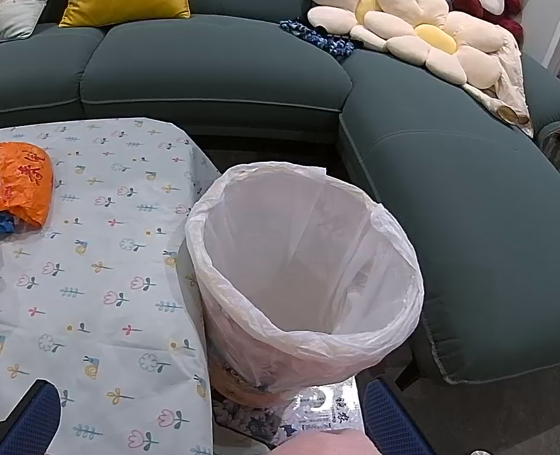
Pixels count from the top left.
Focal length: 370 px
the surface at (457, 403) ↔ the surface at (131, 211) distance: 88 cm.
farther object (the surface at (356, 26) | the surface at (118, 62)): The surface at (356, 26).
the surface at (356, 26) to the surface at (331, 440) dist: 136 cm.
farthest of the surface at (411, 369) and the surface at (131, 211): The surface at (411, 369).
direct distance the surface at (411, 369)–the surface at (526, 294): 30 cm.
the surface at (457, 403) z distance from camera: 81 cm.
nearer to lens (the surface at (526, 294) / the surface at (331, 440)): The surface at (331, 440).
